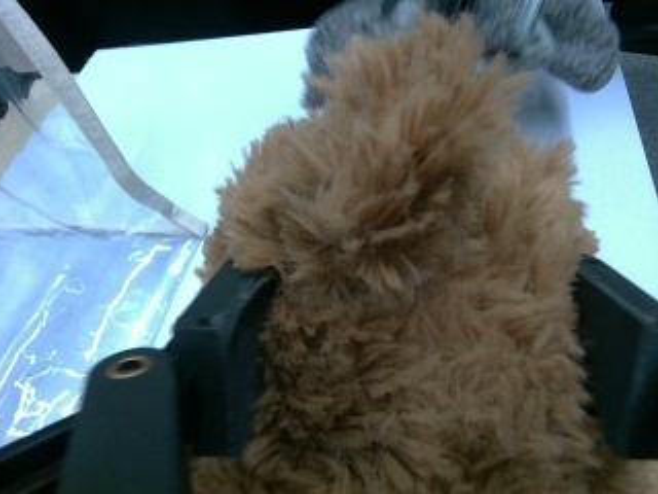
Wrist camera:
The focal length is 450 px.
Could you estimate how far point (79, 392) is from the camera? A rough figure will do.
27 cm
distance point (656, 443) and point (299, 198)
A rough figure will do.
7 cm
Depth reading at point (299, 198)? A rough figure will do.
9 cm
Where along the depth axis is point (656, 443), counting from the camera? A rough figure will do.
7 cm
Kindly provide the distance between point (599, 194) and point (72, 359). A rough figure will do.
33 cm
